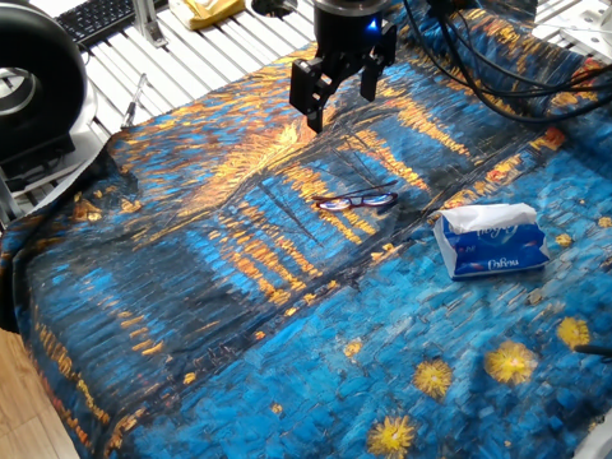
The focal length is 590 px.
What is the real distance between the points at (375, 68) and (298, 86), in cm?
10.8
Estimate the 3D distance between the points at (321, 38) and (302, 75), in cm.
4.4
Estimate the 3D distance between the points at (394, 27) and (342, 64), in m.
0.085
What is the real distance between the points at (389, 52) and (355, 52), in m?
0.063
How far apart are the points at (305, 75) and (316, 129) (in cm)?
9.2
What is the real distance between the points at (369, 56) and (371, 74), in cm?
5.4
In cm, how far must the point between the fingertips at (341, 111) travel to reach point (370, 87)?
4.8
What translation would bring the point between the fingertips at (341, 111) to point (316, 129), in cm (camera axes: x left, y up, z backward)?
3.0, -2.7, 2.7
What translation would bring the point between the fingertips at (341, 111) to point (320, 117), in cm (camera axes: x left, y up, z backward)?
2.5, -1.6, 4.1
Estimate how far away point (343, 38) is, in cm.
61.7
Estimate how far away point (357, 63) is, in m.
0.682
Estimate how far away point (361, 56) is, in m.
0.667
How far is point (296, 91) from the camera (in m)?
0.669
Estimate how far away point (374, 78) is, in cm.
72.8
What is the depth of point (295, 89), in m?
0.666
